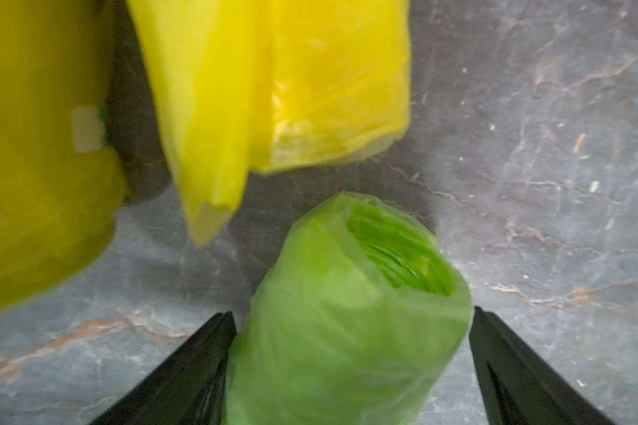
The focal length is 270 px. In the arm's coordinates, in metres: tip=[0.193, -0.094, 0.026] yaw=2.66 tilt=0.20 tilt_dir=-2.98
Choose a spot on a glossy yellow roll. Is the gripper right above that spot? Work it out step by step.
Glossy yellow roll: at (39, 188)
Where the gripper would land: (341, 290)
Offset right in the image ≈ -0.063 m
Offset up in the image ≈ 0.061 m
Image right, in the arm's axes = (cos(yaw), sin(yaw)) = (cos(2.66), sin(2.66)) = (-0.886, 0.463)
Image up, in the arm's axes = (-sin(yaw), cos(yaw)) = (-0.463, -0.886)
Move = offset right × image right + offset up × image up = -0.063 × (-0.886, 0.463) + 0.061 × (-0.463, -0.886) = (0.028, -0.083) m
Target = tip + move = (0.193, -0.094) + (0.028, -0.083) = (0.221, -0.177) m
Length of the move = √(0.028² + (-0.083)²) = 0.088 m
Lined up (within 0.02 m)? 0.088 ≥ 0.02, so no
